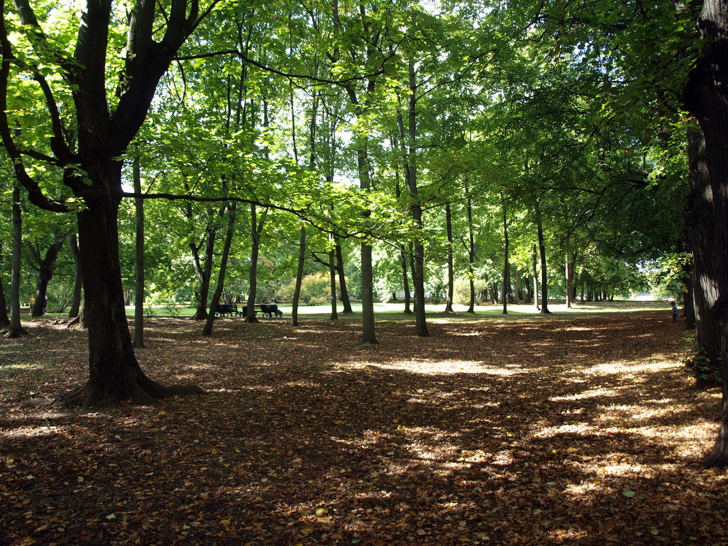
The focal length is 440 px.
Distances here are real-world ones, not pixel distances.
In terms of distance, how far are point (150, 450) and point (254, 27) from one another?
42.2ft

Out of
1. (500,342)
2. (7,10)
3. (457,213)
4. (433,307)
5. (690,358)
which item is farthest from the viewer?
(433,307)

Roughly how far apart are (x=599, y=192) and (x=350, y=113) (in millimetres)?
9287

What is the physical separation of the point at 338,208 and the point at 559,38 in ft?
17.0

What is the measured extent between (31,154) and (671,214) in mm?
14123

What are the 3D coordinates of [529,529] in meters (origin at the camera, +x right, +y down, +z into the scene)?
(1.35, 2.10, 3.62)

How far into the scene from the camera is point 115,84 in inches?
422

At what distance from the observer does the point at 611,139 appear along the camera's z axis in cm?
1129

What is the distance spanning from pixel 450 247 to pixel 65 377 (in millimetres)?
11287

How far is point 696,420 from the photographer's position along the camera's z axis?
18.4ft

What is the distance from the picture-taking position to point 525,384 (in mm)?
8844

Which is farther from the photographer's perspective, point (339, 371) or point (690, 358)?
point (339, 371)

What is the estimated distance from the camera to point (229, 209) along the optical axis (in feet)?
52.4

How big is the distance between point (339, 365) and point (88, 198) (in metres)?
6.49

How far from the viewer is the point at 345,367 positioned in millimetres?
10508

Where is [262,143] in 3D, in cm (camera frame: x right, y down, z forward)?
(-187, -240, 820)

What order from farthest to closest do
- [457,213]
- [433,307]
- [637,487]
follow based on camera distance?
1. [433,307]
2. [457,213]
3. [637,487]

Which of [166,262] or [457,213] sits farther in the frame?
[457,213]

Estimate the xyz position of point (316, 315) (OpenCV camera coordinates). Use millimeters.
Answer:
(-3151, 2856, 29469)

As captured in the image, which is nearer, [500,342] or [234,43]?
[234,43]

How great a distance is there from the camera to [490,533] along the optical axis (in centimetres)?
362

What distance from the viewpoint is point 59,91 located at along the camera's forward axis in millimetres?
7730

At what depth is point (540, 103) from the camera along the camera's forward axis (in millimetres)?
11477
